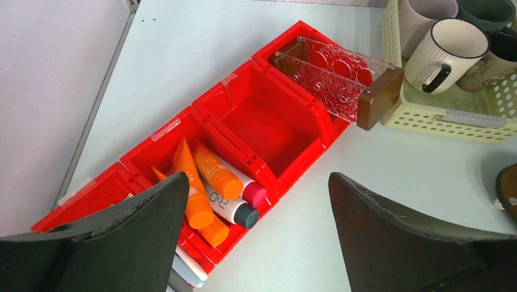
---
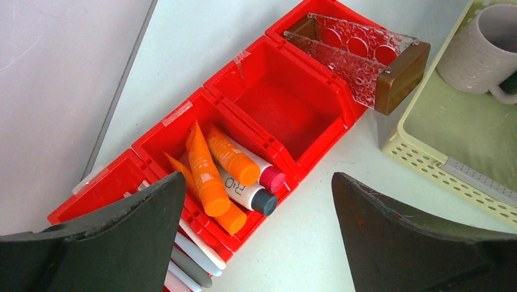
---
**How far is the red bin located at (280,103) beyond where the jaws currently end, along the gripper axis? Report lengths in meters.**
0.245 m

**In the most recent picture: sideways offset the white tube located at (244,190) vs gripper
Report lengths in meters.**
left by 0.017 m

